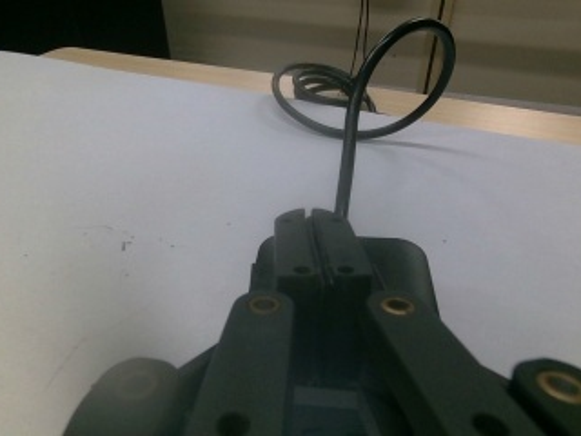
Operator: Estimate the distance between the camera and the spot at 331,344. (in cm) Format: JSON
Robot: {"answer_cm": 8.5}
Operator: I'd like the distance from the camera to the spot at 465,186. (in cm) Format: JSON
Robot: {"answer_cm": 26.2}
Operator: Please tell me the depth of the spot at 318,148 as seen from the camera. (in cm) Format: JSON
Robot: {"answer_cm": 30.4}
